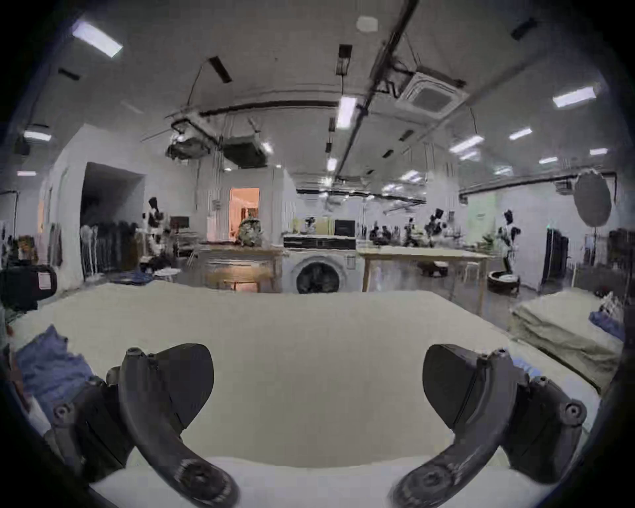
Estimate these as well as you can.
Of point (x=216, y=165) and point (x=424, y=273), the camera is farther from point (x=216, y=165).
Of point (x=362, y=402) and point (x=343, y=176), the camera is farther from point (x=343, y=176).
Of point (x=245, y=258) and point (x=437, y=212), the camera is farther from point (x=437, y=212).
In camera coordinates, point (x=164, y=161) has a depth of 3.84 meters.
